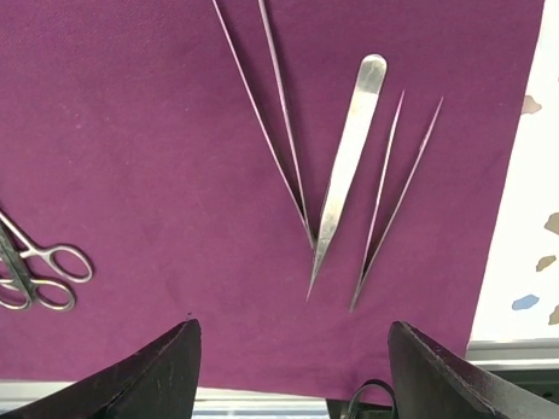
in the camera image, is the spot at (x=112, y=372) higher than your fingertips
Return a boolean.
False.
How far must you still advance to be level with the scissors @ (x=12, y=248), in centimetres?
10 centimetres.
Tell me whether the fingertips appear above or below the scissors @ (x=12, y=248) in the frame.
Below.
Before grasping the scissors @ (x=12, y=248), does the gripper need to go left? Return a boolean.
True
